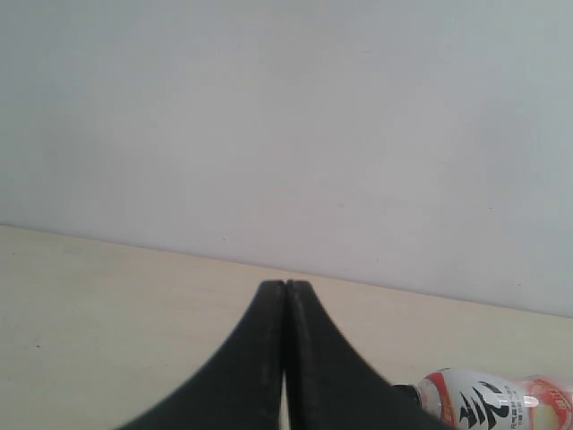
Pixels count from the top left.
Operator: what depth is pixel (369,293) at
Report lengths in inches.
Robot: Close to 27.7 inches.
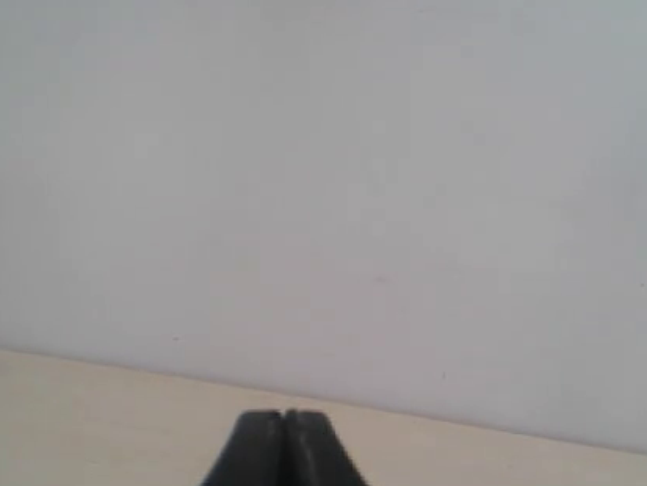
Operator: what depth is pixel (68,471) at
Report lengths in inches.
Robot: Close to 20.9 inches.
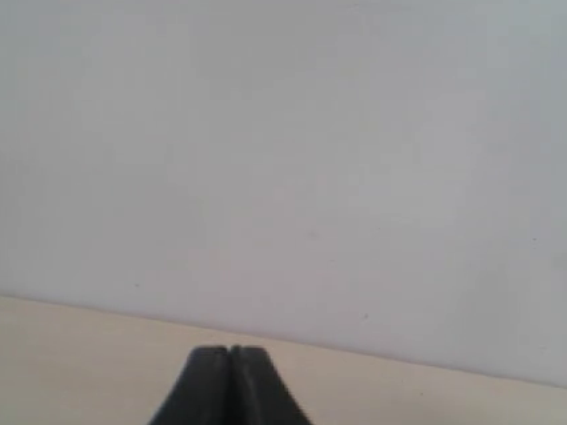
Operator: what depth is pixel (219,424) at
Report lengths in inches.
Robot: Close to 3.5 inches.
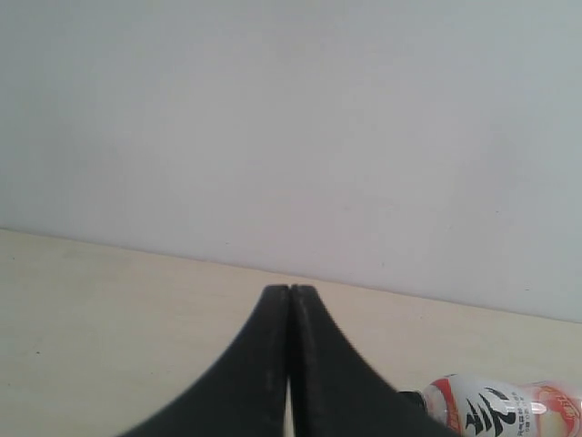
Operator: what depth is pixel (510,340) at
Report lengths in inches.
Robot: Close to 25.9 inches.
